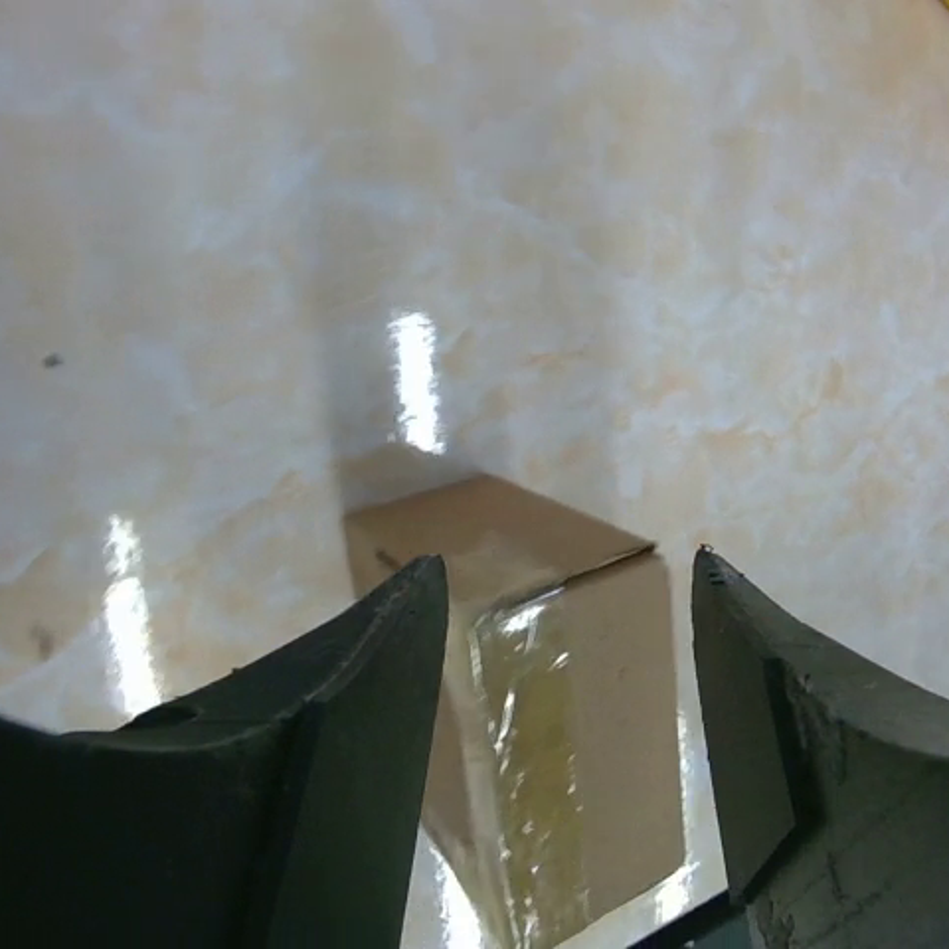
Could you tell me how far to the left or right the box near 554,811 is from the fingers, in centimeters?
About 0.3cm left.
Can you tell how far the box near 554,811 is from the camera, in centimeters?
It's about 21.0cm away.
